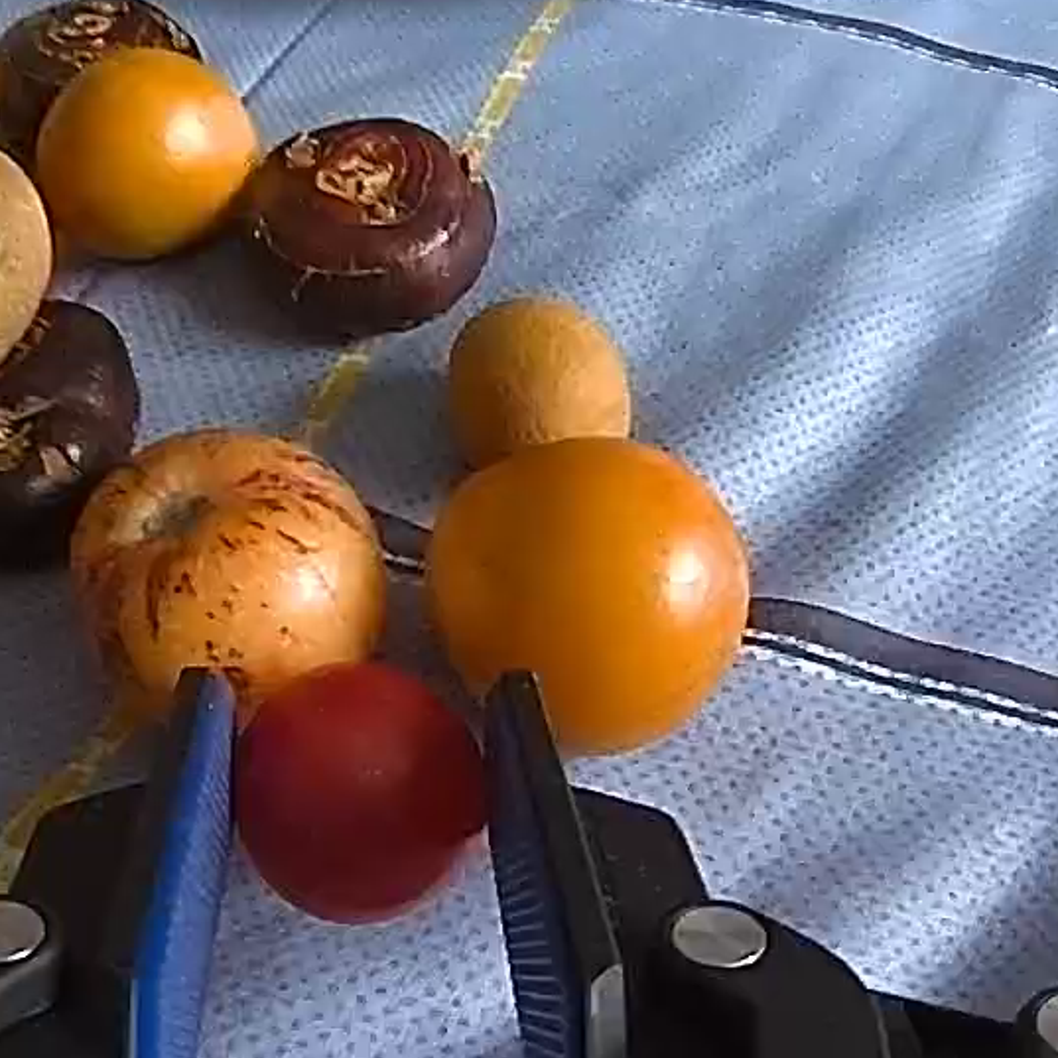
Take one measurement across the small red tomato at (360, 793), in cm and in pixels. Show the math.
Real size ~ 2.8 cm
Endpoints: (321, 668), (399, 917)
Apparent size = sqrt((399 - 321)**2 + (917 - 668)**2) = 261 px
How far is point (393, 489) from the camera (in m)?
0.178
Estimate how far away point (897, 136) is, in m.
0.229
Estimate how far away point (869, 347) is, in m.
0.191
